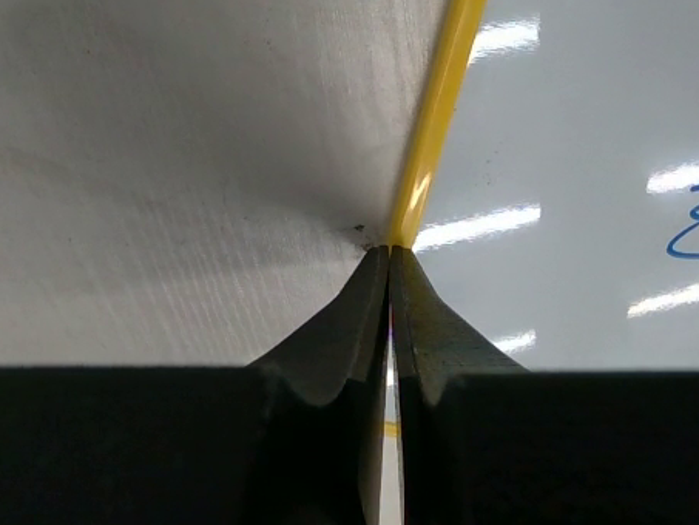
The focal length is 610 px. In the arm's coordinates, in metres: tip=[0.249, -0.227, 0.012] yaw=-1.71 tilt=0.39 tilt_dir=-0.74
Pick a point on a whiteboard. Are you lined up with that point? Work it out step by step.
Whiteboard: at (681, 37)
Spot straight below the gripper: (383, 244)
Error right in the picture ~ 0.072 m
Error up in the picture ~ 0.048 m
Picture right, in the arm's axes = (cos(yaw), sin(yaw)) = (cos(-1.71), sin(-1.71)) = (-0.139, -0.990)
Picture up, in the arm's axes = (-sin(yaw), cos(yaw)) = (0.990, -0.139)
Move = error right * picture right + error up * picture up = 0.072 * (-0.139, -0.990) + 0.048 * (0.990, -0.139) = (0.038, -0.078) m
Target = tip + move = (0.249, -0.227) + (0.038, -0.078) = (0.287, -0.305) m
Length of the move = sqrt(0.038**2 + (-0.078)**2) = 0.087 m
Lined up (within 0.02 m)? 0.087 >= 0.02, so no
